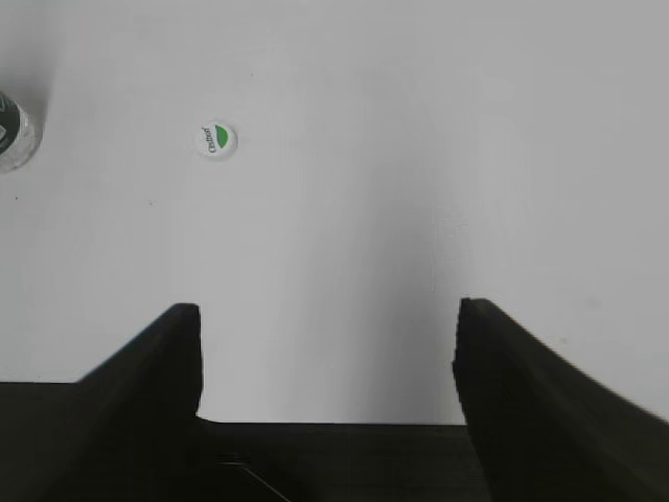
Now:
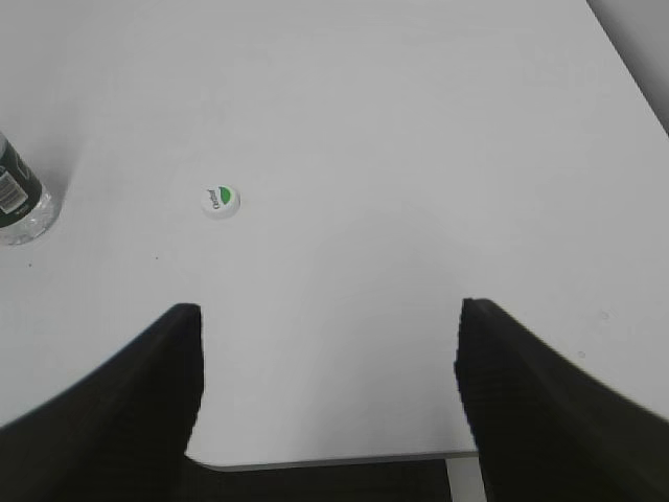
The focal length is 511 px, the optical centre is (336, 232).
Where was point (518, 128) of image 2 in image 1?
[549, 74]
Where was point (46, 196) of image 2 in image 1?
[25, 124]
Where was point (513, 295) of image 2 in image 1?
[509, 275]
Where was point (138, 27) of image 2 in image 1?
out of view
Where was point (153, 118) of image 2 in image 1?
[138, 21]
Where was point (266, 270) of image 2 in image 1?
[262, 226]
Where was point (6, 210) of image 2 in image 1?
out of view
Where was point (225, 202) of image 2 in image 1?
[221, 145]
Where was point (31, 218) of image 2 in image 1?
[13, 147]
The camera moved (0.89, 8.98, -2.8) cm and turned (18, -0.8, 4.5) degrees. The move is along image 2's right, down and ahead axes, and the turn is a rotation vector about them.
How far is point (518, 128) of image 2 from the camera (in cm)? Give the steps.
Match in image 1: (549, 74)
Lens distortion: small
Without the rotation = (549, 74) rotated by (-18, 0.8, -4.5) degrees = (540, 223)
Disparity in y = 223 - 128 = 95 px
Pixels from centre = 223 - 232 = -9 px
Depth = (focal length · move down - pixels from centre · move ahead) / disparity = (511 · 8.98 - (-9) · (-2.8)) / 95 = (4588.78 - 25.2) / 95 = 4563.58 / 95 = 48.0 cm
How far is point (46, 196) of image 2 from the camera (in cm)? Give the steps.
Match in image 1: (25, 124)
Lens distortion: small
Without the rotation = (25, 124) rotated by (-18, 0.8, -4.5) degrees = (36, 310)
Disparity in y = 310 - 196 = 114 px
Pixels from centre = 310 - 232 = 78 px
Depth = (focal length · move down - pixels from centre · move ahead) / disparity = (511 · 8.98 - 78 · (-2.8)) / 114 = (4588.78 - (-218.4)) / 114 = 4807.18 / 114 = 42.2 cm
